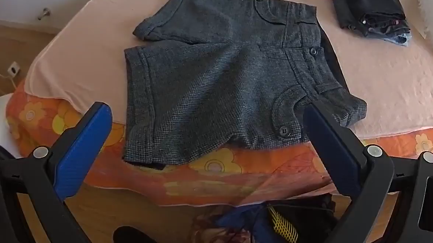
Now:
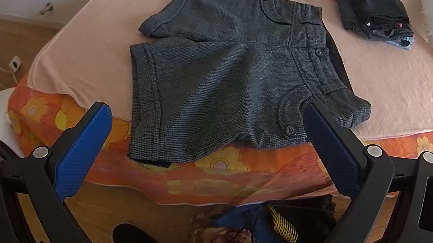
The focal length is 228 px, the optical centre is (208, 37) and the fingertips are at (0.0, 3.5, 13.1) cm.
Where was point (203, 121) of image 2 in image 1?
[197, 123]
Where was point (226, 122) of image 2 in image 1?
[219, 123]
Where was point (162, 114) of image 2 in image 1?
[156, 117]
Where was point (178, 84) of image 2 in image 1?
[172, 87]
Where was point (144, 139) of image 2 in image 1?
[138, 142]
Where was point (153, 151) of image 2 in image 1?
[147, 154]
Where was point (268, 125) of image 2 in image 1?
[262, 126]
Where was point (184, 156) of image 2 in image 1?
[177, 158]
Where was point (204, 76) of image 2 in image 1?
[198, 78]
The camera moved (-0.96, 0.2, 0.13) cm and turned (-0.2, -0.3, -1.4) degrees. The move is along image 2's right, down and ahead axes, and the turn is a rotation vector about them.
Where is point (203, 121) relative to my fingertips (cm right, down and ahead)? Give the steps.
Same point in image 1: (197, 123)
Lens distortion: small
Without the rotation = (197, 123) rotated by (0.2, 0.3, 1.4) degrees = (196, 122)
Parallax in x = 196 − 203 = -7 px, too small to triangulate
Estimated depth ≈ 30.1 cm
Right of the camera ≈ -0.6 cm
Down from the camera ≈ 11.7 cm
Offset = (right, down, depth) − fingertips = (-0.6, 11.7, 30.1) − (0.0, 3.5, 13.1) = (-0.6, 8.2, 17.0) cm
Between the fingers? no
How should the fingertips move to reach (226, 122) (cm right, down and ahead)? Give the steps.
Same point in image 1: (219, 123)
Lens distortion: small
Without the rotation = (219, 123) rotated by (0.2, 0.3, 1.4) degrees = (218, 122)
Parallax in x = 218 − 226 = -8 px, too small to triangulate
Estimated depth ≈ 27.9 cm
Right of the camera ≈ 2.3 cm
Down from the camera ≈ 10.9 cm
Offset = (right, down, depth) − fingertips = (2.3, 10.9, 27.9) − (0.0, 3.5, 13.1) = (2.3, 7.4, 14.8) cm
Between the fingers? no
